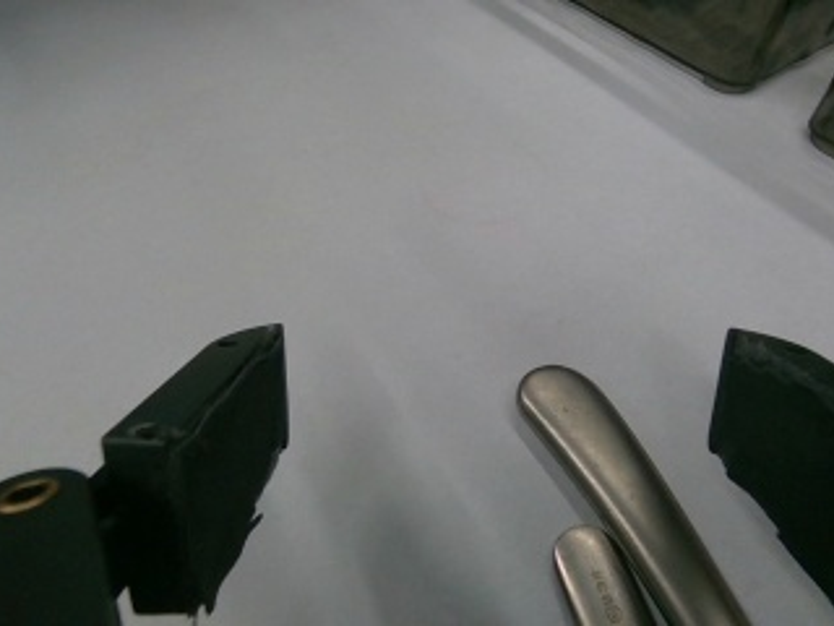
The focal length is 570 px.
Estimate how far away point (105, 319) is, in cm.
15.0
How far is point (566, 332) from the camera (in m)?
0.14
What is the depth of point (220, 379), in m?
0.07
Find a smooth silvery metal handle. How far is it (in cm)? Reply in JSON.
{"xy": [582, 431], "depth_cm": 12.2}
